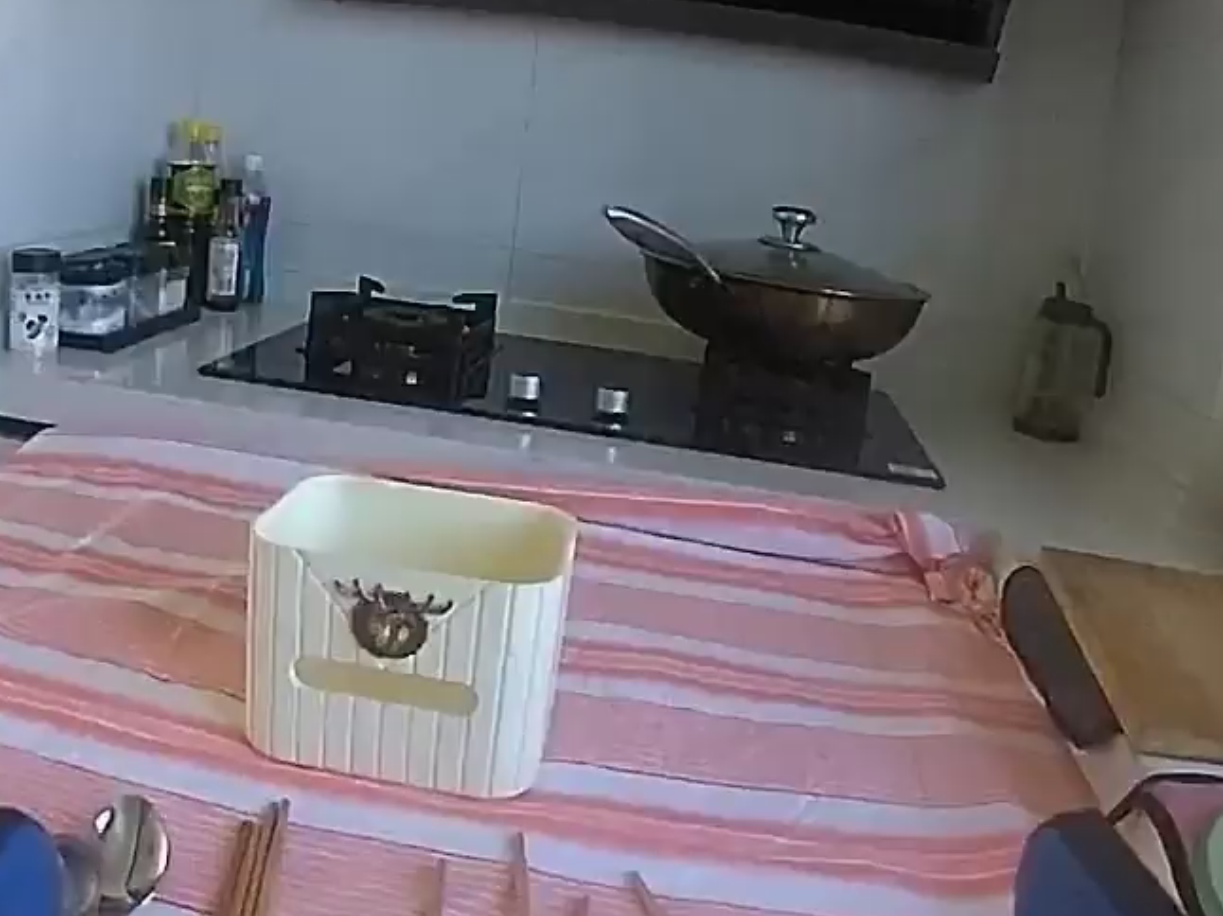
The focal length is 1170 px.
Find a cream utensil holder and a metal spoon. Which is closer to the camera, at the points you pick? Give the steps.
Cream utensil holder: at (400, 608), depth: about 56.8 cm
Metal spoon: at (137, 846), depth: about 48.5 cm
Comparison: 48.5 < 56.8
Answer: metal spoon
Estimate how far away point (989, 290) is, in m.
1.478
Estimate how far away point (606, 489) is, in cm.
98.7
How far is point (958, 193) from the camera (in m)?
1.456
